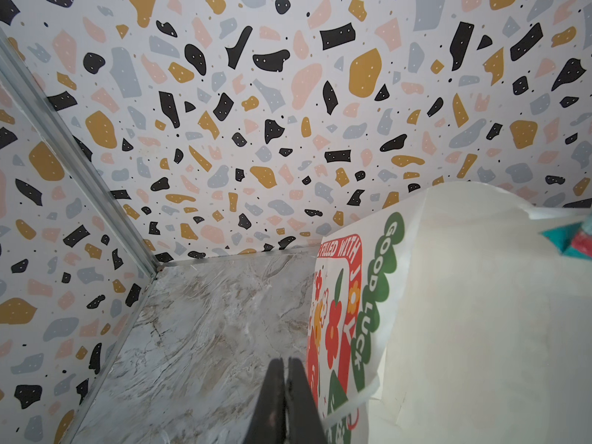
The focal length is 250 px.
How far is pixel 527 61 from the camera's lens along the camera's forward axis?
1.394 feet

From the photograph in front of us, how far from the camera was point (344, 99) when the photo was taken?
45.8 cm

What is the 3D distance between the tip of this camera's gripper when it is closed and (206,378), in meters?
0.40

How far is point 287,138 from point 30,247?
490 mm

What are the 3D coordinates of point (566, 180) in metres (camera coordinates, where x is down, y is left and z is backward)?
(-0.079, -0.555, -0.533)

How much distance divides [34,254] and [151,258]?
0.828 feet

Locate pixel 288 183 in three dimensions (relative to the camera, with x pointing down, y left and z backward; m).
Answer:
(-0.077, 0.018, -0.551)

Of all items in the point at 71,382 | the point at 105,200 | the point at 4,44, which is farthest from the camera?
the point at 105,200

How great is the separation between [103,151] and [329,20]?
485mm

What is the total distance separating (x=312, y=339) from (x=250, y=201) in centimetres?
45.2

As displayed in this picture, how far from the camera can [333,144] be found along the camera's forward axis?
19.79 inches

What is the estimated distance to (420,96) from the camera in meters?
0.46

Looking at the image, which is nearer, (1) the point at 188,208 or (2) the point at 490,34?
(2) the point at 490,34

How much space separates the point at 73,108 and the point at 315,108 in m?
0.45

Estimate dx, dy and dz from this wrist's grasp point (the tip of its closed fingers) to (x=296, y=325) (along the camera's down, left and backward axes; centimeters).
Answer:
(12.7, -0.4, -36.7)

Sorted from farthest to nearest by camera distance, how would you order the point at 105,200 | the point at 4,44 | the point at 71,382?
the point at 105,200 → the point at 71,382 → the point at 4,44

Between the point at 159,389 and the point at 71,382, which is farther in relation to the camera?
the point at 71,382

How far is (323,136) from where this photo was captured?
0.49m

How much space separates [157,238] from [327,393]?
0.65m

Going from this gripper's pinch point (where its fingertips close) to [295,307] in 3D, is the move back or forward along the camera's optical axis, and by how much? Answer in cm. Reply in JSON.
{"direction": "forward", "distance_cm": 39.8}

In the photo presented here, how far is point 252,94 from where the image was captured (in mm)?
453

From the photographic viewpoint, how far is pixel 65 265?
1.528ft

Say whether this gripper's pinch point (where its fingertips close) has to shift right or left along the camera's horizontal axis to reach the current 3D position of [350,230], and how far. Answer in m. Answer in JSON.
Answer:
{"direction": "right", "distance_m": 0.036}

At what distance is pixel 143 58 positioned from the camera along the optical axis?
0.42 m

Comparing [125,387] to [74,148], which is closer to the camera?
[125,387]

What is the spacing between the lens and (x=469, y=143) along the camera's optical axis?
498 mm

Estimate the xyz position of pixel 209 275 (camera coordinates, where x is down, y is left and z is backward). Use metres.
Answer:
(0.125, 0.213, -0.596)
